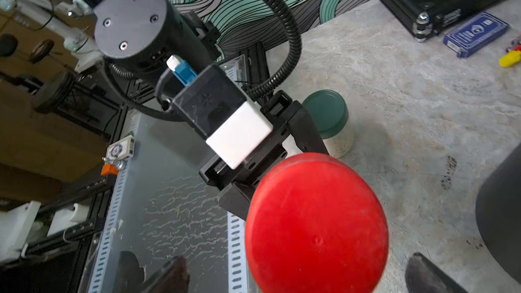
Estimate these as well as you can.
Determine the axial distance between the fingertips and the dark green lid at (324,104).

~29.4 centimetres

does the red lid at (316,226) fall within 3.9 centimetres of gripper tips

yes

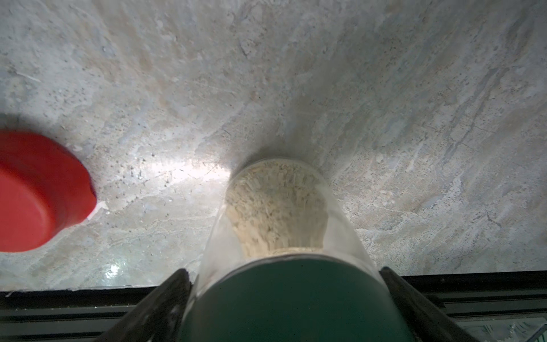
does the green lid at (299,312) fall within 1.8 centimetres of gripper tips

no

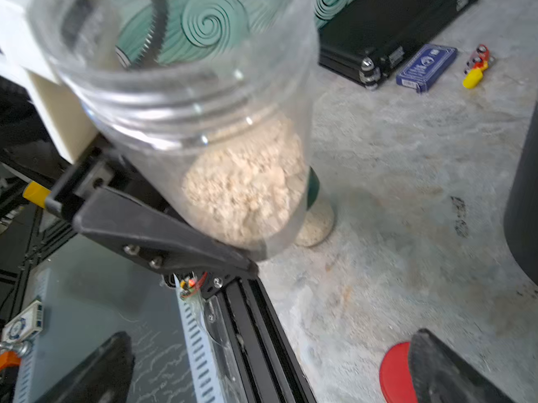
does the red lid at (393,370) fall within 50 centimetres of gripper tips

yes

